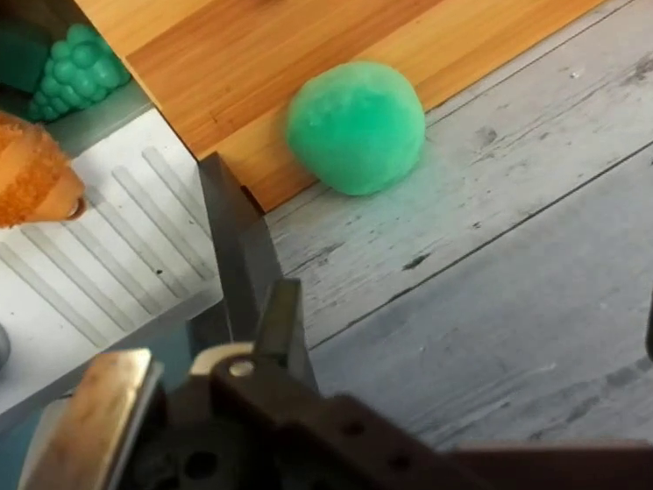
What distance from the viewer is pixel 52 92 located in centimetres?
39.4

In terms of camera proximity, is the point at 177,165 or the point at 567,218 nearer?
the point at 567,218

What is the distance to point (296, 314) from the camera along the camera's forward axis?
0.137 metres

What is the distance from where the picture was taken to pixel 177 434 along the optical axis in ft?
0.364

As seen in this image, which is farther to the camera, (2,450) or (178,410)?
(2,450)

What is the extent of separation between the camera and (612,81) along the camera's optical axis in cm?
29.8

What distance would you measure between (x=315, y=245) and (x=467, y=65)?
131 millimetres

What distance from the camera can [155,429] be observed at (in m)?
0.105

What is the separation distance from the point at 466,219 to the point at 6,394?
0.290m

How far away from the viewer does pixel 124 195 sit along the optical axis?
0.356 meters

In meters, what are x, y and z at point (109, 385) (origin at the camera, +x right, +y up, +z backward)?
(-0.035, -0.023, -0.108)

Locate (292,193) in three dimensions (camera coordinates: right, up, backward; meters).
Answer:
(-0.019, 0.030, -0.375)

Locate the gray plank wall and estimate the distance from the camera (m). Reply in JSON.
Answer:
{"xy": [604, 209], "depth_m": 0.243}

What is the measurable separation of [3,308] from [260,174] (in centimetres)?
15.8

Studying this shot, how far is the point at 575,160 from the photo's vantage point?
273mm

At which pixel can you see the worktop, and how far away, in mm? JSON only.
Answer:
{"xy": [236, 68], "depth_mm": 334}

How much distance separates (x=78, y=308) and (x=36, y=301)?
2.2 cm

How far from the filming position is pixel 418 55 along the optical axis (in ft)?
1.119

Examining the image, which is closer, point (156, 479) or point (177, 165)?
point (156, 479)
